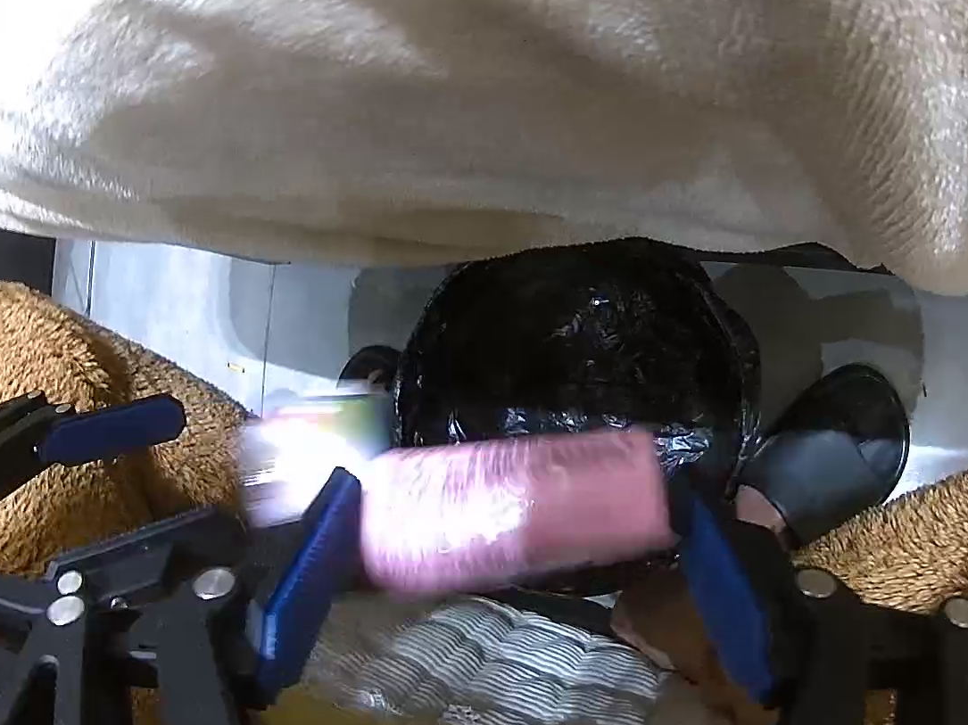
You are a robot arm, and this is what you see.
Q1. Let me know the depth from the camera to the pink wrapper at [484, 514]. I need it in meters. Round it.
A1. It's about 0.09 meters away.

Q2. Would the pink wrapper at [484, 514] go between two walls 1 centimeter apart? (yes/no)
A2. No

